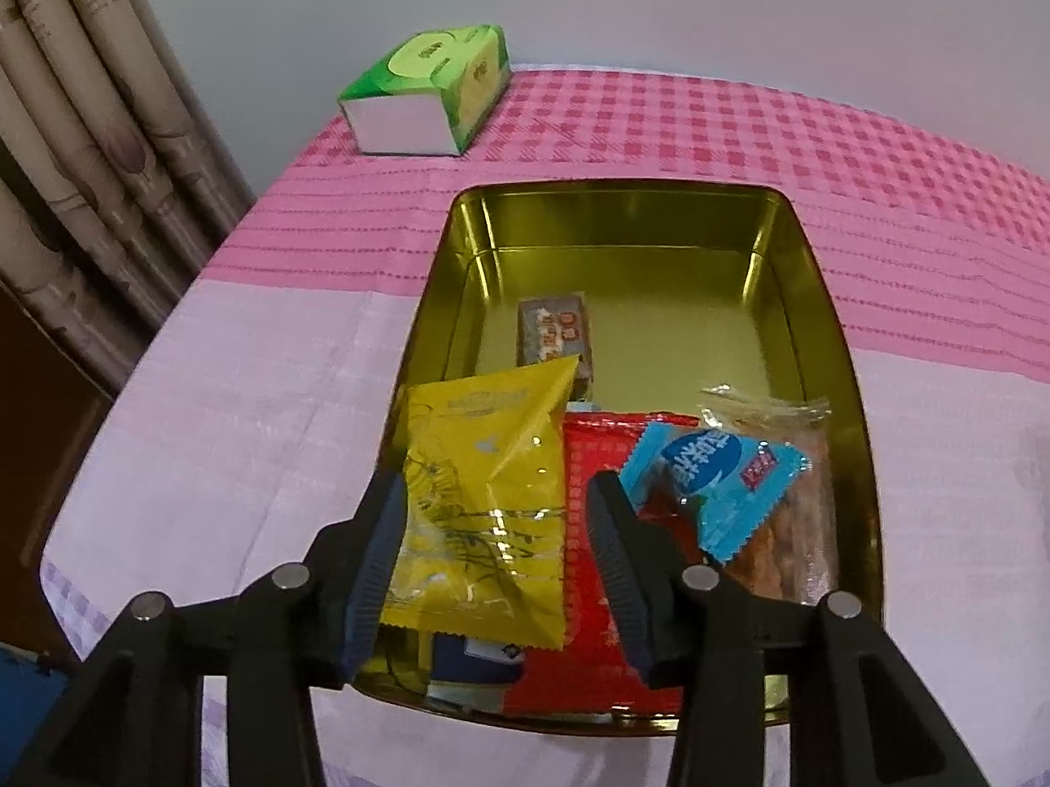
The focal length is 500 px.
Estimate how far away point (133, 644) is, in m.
0.051
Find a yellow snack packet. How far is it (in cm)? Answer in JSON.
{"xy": [483, 518], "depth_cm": 14.0}
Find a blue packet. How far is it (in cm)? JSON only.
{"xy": [715, 493], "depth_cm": 12.0}
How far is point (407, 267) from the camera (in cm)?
29.8
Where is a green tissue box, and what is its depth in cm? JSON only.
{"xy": [430, 90], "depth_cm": 31.9}
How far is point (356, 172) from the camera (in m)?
0.373
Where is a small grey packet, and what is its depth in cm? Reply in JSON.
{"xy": [556, 330], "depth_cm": 22.2}
